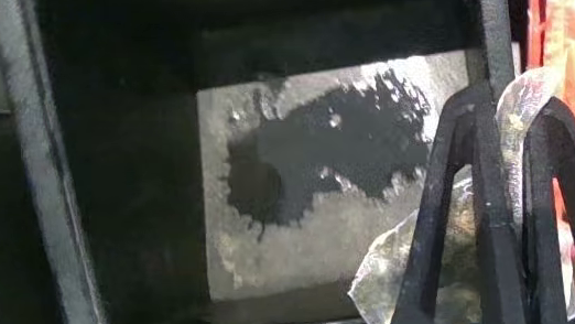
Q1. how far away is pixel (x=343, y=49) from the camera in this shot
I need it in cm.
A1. 19.9cm.

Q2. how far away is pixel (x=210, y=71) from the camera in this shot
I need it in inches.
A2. 8.2in.

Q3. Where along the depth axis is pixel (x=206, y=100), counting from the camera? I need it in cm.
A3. 21.0cm.

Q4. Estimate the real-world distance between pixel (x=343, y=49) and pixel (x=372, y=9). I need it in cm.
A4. 1.4cm.

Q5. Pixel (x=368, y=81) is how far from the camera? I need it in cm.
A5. 19.8cm.

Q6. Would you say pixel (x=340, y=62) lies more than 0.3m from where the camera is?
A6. No.

